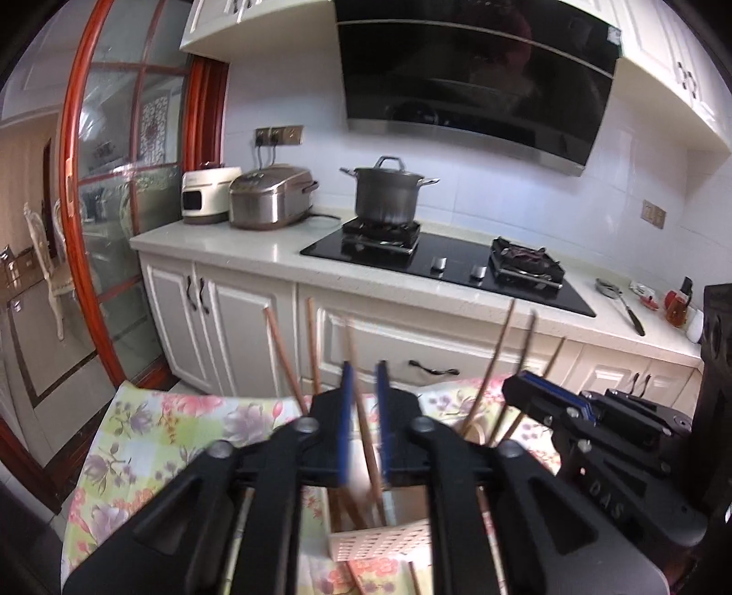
Tell me how much more distant the steel stockpot at <386, 192> is than the holder at <379, 543>. About 574 millimeters.
Is the separation between the silver rice cooker at <269, 197> and the camera under 300 millimeters? No.
Please tell me whether the surface at <529, 233> or the pale countertop at <238, 247> is farther from the camera. The surface at <529, 233>.
Check whether the table stand white cabinets at <238, 329> lies at a greater depth than the black gas hob at <457, 270>. Yes.
i need the depth for the surface at <308, 158> About 1091 millimeters.
